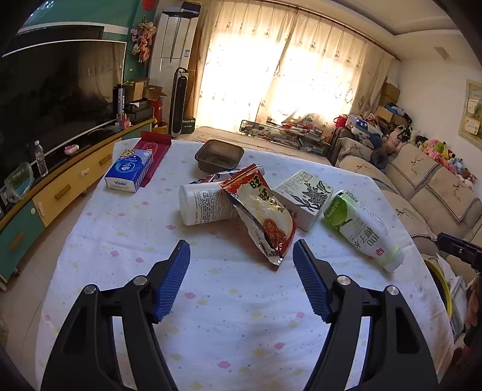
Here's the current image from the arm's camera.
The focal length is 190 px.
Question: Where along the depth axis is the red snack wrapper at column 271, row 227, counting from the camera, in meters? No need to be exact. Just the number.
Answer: 0.20

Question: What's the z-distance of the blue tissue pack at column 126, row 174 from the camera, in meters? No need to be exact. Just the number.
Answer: 0.23

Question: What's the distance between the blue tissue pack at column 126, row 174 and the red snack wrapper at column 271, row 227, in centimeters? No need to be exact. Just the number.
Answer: 21

